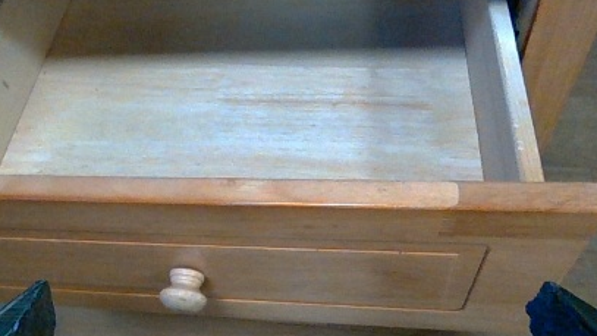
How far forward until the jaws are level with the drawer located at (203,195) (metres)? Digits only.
0.130
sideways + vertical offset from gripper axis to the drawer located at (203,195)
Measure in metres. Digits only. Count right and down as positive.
[-0.021, 0.064]
